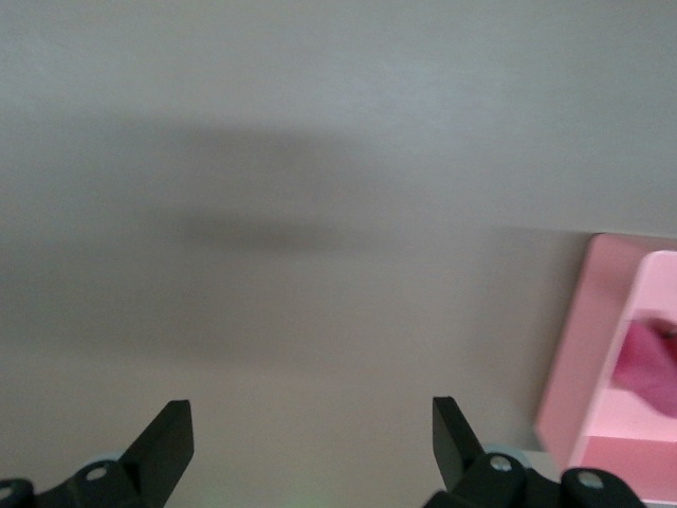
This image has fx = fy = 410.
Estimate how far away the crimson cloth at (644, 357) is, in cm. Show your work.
True size ≈ 10.3 cm
Edge pixels: (644, 319), (644, 401)
Size in the image = 401 - 319 = 82 px
Depth = focal length · true size / size in the image = 410 · 10.3 / 82 = 51.5 cm
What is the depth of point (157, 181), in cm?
46.6
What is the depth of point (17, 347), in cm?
53.2
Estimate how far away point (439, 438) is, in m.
0.139
